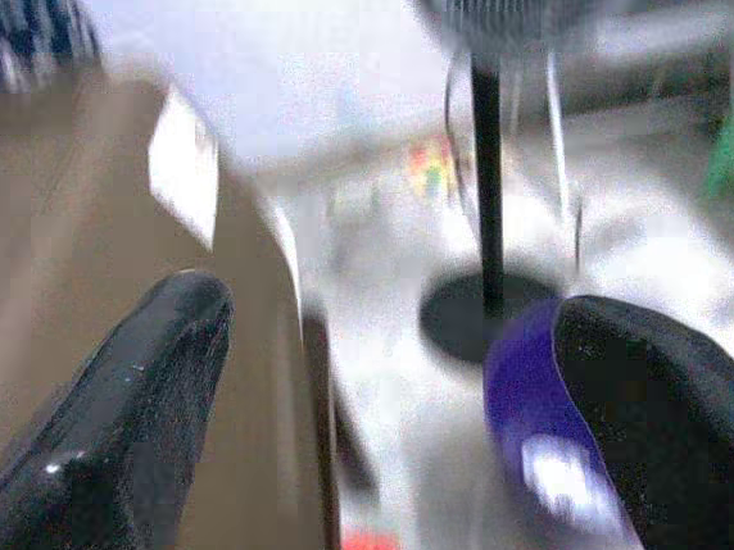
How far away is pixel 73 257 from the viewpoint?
7.95 inches

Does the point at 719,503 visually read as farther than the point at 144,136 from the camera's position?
No

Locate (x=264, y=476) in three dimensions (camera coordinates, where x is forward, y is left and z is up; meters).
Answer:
(0.256, 0.050, -0.099)

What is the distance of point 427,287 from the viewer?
43.65 inches

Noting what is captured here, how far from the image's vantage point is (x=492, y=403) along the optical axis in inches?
23.61

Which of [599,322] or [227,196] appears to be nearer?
[599,322]

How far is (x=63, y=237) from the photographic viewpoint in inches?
7.99

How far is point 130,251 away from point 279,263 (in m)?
0.17

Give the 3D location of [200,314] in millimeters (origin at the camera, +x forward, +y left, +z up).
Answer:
(83, 26, -6)

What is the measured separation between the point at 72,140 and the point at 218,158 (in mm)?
101

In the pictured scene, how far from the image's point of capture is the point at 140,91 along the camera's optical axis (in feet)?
1.02

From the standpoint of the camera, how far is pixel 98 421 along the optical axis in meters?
0.06

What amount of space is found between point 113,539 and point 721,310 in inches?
44.27

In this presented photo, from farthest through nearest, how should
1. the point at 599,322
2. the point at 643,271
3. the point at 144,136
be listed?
the point at 643,271
the point at 144,136
the point at 599,322

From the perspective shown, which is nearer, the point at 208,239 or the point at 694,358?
the point at 694,358

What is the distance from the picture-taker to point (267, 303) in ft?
1.14

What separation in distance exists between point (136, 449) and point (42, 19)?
112.2 centimetres

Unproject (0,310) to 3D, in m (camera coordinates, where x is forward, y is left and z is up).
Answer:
(0.177, 0.125, -0.012)

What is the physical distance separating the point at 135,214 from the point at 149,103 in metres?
0.10

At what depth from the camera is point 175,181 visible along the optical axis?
0.30m

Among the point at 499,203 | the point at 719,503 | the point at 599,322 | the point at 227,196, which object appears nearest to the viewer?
the point at 719,503

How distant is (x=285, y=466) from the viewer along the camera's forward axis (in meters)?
0.28
